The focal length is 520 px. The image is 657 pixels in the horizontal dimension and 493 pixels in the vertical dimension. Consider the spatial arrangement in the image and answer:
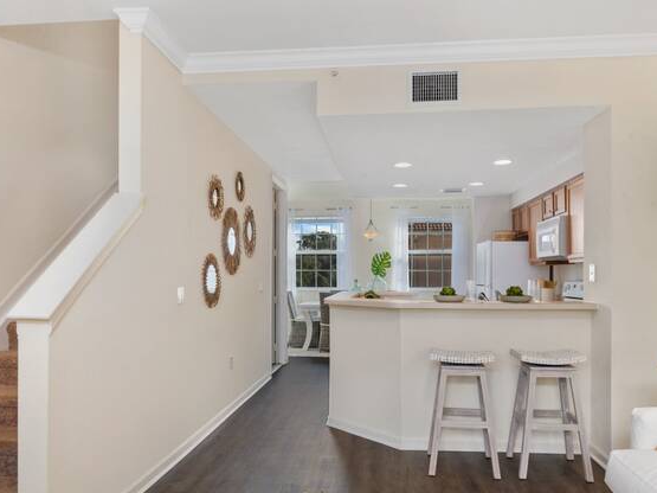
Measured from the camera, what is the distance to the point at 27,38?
3775mm

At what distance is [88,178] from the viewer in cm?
423

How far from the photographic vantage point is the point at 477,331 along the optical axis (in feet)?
11.8

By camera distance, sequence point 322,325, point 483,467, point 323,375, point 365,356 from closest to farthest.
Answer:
point 483,467
point 365,356
point 323,375
point 322,325

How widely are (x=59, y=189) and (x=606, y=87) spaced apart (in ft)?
12.8

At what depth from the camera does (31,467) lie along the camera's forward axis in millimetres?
2098

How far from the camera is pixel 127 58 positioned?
2976 mm

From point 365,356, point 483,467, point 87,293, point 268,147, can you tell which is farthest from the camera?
point 268,147

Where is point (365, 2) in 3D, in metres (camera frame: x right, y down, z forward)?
(0.20, -1.30, 2.77)

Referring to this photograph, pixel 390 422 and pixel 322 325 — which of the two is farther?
pixel 322 325

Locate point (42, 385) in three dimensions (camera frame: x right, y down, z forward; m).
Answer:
(-1.15, 0.56, 2.11)

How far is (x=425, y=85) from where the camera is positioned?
3331 mm

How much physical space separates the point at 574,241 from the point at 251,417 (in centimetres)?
326

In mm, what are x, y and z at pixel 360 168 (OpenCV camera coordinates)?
(316, -765, 5121)

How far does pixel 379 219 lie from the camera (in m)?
8.41

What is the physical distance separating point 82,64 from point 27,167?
968mm

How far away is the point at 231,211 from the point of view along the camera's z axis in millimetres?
4556

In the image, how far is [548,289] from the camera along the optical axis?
12.3ft

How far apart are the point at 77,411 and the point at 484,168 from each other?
4.14 metres

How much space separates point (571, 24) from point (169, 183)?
8.46 ft

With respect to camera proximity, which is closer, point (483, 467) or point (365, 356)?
point (483, 467)

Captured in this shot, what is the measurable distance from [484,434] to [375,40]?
2.67m

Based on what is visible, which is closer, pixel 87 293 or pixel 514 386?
pixel 87 293
